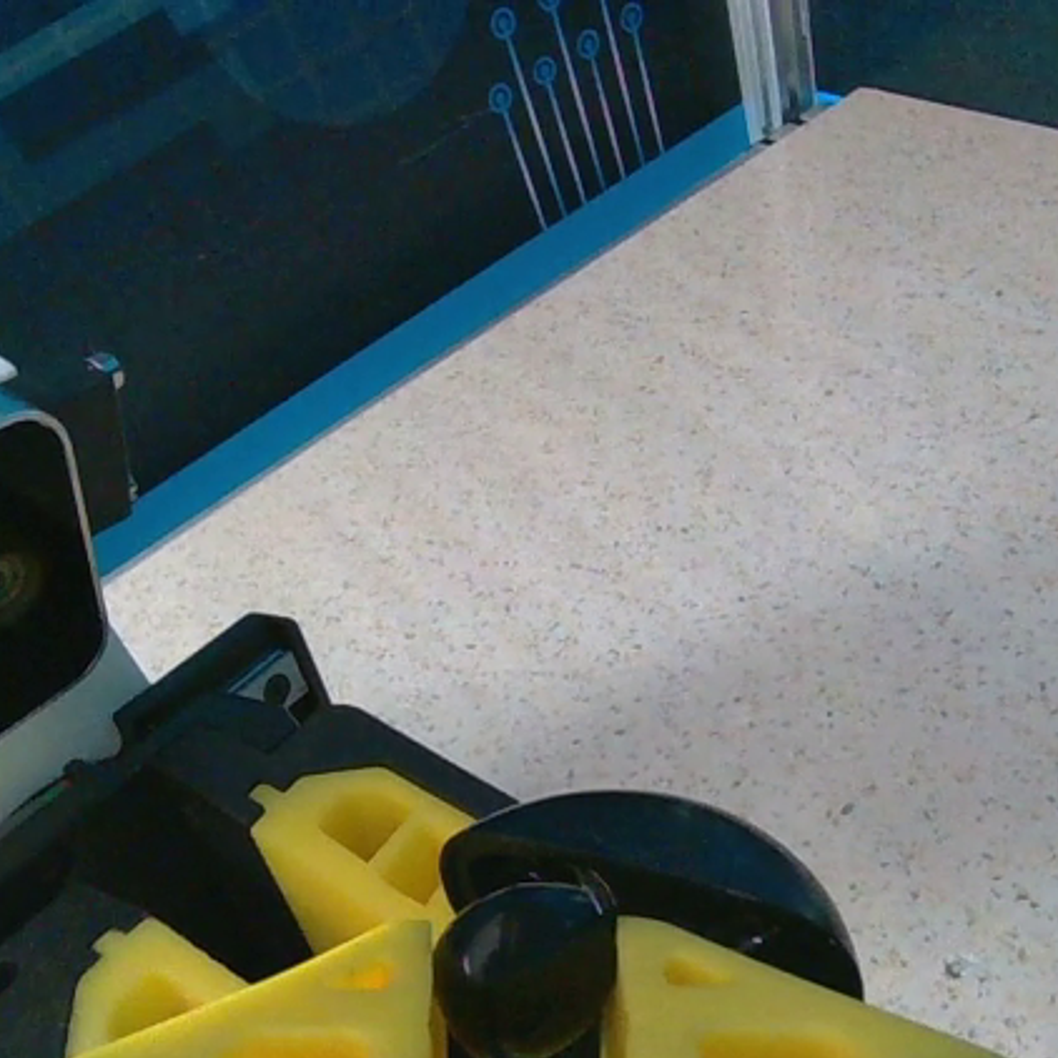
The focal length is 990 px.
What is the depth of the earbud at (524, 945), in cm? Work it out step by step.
True size ≈ 1.4 cm
Edges: (506, 889), (560, 1051)
Size in the image = √((560 - 506)² + (1051 - 889)²) = 171 px
Distance = focal length × true size / size in the image = 990 × 1.4 / 171 = 8.1 cm
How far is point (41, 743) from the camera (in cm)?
14.8
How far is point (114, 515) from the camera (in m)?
0.136
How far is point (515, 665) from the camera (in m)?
0.448
